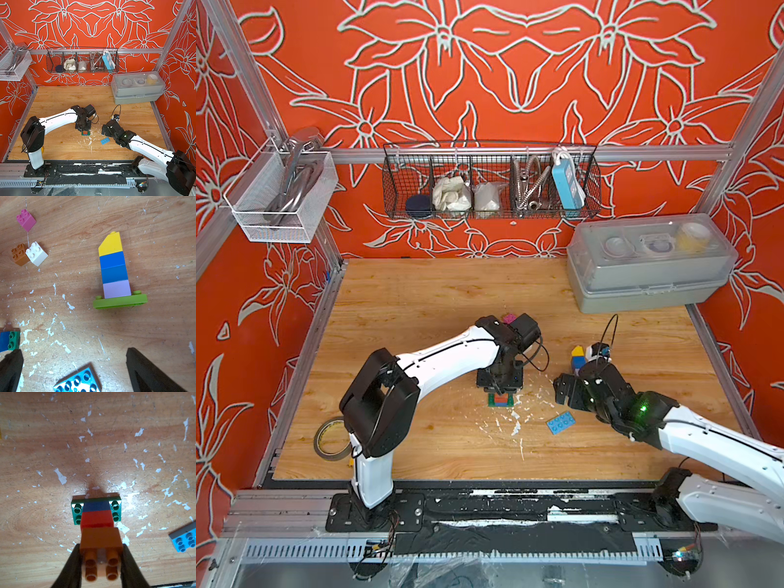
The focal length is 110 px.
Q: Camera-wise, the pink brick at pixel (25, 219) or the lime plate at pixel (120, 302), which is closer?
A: The lime plate
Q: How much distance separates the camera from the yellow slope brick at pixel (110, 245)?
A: 0.164 m
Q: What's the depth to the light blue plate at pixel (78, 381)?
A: 0.153 m
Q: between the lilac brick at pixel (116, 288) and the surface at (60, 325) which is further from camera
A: The surface at (60, 325)
